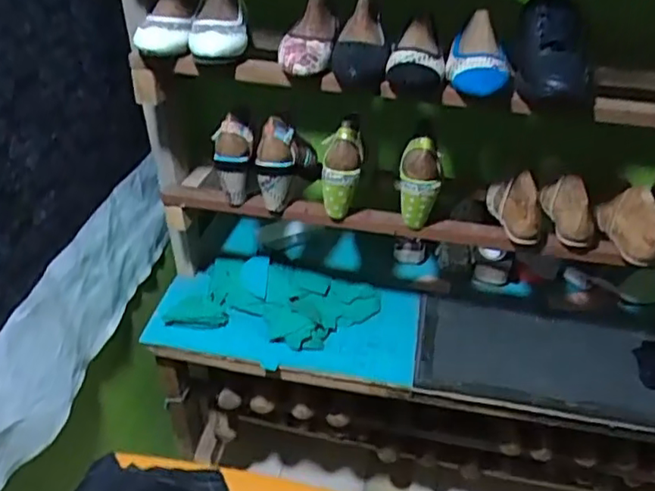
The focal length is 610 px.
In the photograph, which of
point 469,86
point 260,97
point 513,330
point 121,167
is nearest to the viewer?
point 469,86

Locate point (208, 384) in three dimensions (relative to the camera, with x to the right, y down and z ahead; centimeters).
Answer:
(-26.4, 30.9, 133.9)

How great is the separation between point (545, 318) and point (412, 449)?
0.447 meters

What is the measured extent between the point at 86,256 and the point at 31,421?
27.4 cm

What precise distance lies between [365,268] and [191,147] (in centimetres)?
45.8

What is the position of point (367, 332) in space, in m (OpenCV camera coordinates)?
(0.078, 0.170, 1.178)

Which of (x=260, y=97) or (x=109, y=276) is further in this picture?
(x=109, y=276)

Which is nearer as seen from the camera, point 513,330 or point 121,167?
point 121,167

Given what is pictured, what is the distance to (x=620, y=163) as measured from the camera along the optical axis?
4.108ft

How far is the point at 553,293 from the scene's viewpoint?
131.1cm

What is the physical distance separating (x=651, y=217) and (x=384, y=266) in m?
0.543

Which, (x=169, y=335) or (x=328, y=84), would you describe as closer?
(x=328, y=84)

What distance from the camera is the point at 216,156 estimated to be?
994 mm

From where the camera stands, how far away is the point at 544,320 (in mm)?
1224

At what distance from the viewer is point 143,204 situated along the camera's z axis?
119.9 cm

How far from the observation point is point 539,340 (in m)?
1.174

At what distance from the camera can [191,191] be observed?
108.5 cm

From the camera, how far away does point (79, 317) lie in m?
1.021

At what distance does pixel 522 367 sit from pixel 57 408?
80.2cm

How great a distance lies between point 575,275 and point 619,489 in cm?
51.3

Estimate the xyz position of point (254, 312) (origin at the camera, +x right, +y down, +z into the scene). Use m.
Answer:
(-0.143, 0.132, 1.187)

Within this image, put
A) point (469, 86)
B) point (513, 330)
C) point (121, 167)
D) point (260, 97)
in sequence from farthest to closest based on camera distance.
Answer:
point (513, 330) → point (121, 167) → point (260, 97) → point (469, 86)

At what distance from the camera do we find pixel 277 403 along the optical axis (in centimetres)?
126.3
